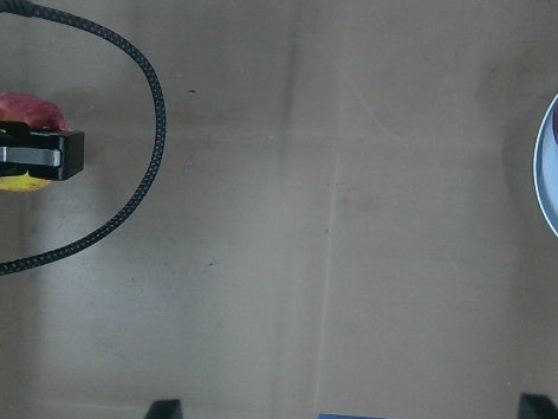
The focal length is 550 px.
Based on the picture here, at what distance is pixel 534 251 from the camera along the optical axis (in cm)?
43.9

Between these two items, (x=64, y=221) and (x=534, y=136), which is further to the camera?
(x=64, y=221)

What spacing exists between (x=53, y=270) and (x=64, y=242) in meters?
0.026

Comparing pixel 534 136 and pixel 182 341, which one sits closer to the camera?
pixel 534 136

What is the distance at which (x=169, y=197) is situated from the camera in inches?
17.73

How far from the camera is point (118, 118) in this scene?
44.5 cm

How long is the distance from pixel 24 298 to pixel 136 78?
0.205m

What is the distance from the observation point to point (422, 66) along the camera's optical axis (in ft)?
1.400

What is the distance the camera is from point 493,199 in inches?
17.17

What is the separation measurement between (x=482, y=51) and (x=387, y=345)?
0.817 ft

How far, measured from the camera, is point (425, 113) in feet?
1.414

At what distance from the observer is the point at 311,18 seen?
42.7cm

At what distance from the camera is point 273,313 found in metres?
0.457

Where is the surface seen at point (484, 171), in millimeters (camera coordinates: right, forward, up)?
(165, 434, 31)

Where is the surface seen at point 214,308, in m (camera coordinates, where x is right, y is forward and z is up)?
(-0.053, 0.460, -0.082)

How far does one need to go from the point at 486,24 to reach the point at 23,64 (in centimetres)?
36.5

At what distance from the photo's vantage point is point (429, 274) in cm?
44.7

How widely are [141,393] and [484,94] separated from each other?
37.5 centimetres

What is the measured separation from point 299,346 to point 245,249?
0.308ft

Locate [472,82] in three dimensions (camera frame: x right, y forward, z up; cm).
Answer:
(15.2, 42.6, 10.0)
